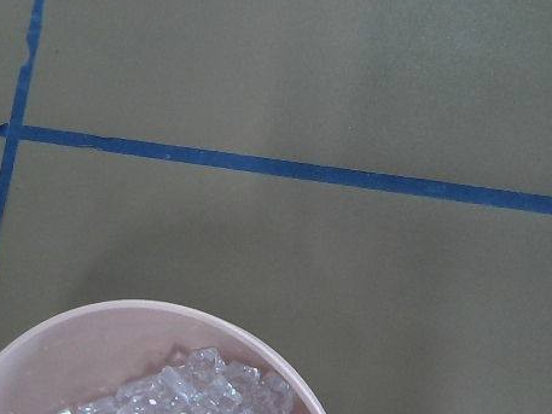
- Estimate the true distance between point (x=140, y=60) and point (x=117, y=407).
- Roughly 21.7 centimetres.
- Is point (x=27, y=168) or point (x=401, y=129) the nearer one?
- Point (x=401, y=129).
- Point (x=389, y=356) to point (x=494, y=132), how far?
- Roughly 14.4 centimetres.
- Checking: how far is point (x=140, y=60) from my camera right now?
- Roughly 37.4 centimetres.
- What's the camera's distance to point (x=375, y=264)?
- Roughly 32.7 centimetres.
